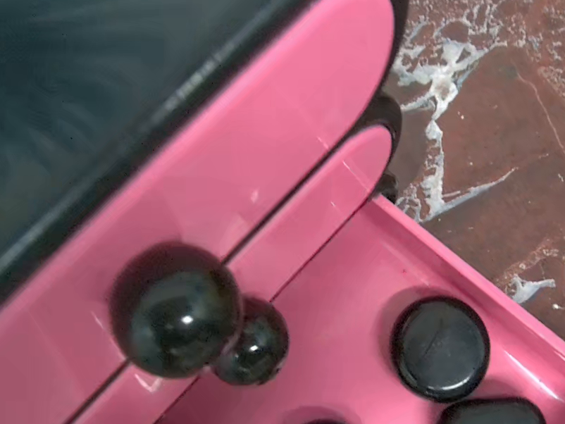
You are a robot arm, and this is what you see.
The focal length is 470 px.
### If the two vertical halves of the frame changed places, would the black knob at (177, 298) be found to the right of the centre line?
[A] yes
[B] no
A

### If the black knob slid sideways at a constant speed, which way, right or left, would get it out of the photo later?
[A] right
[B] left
A

